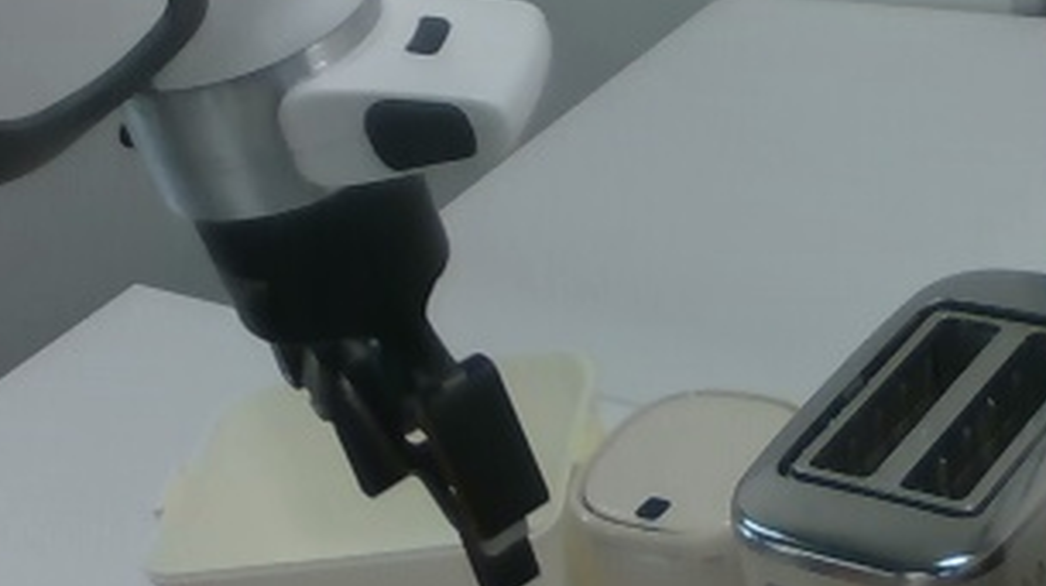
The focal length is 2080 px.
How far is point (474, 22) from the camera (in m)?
0.635
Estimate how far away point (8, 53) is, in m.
0.531
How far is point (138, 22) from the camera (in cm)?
55.2
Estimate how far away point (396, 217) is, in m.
0.656
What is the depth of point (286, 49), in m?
0.607
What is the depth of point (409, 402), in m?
0.680
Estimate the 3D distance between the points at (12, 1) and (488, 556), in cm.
26.2
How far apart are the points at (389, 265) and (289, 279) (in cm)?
3.1
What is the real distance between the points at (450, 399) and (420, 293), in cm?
3.9
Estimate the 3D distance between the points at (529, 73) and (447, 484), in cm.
14.7
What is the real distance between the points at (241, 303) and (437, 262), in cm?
6.4
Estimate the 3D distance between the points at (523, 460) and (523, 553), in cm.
4.9
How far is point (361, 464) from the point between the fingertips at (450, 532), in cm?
4.7
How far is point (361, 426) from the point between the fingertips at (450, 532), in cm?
5.3
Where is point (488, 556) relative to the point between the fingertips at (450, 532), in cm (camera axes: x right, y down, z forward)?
1.8, 0.4, -5.4
